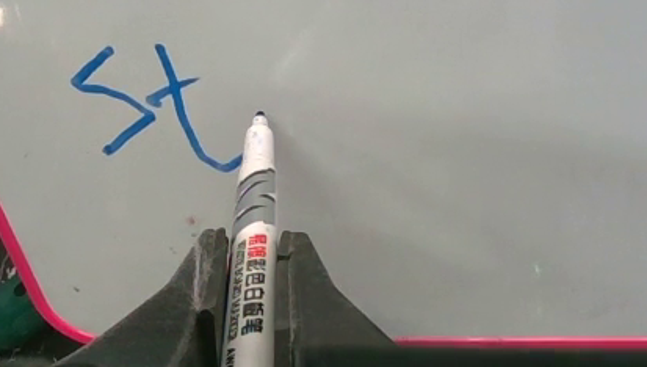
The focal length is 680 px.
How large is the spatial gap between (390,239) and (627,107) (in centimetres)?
8.2

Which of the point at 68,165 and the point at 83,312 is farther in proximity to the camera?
the point at 83,312

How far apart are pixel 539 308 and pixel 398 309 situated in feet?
0.158

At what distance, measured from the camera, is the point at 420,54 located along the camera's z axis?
19.1cm

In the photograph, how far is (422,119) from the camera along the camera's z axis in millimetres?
203

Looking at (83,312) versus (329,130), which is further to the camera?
(83,312)

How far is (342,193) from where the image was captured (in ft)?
0.725

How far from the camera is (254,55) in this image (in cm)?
19.7

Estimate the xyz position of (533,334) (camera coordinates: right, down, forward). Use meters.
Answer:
(0.074, 0.053, 0.244)

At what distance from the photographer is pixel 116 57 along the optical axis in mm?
202

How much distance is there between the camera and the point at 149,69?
0.203 metres

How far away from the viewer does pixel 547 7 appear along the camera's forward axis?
0.591ft

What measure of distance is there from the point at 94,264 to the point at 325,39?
0.126 meters

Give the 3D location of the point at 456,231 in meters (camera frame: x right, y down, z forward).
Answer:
(0.043, 0.015, 0.224)

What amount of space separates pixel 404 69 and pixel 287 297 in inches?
4.29

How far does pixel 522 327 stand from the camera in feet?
0.795

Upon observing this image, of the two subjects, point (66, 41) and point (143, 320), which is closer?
point (143, 320)

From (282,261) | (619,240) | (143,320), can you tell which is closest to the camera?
(143,320)

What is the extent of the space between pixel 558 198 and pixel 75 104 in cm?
15.4

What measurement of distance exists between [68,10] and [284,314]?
0.458ft

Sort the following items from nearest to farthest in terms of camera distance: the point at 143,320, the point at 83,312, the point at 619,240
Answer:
the point at 143,320, the point at 619,240, the point at 83,312

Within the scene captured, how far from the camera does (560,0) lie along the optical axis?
179 mm

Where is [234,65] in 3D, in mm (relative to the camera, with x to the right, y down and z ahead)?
(-27, -35, 200)
